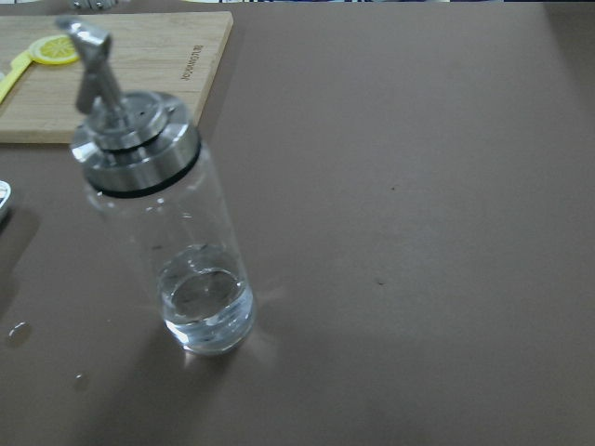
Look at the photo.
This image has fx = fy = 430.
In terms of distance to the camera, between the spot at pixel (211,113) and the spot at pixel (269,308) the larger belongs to the spot at pixel (211,113).
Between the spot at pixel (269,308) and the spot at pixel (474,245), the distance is 164 mm.
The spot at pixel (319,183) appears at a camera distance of 380 mm.
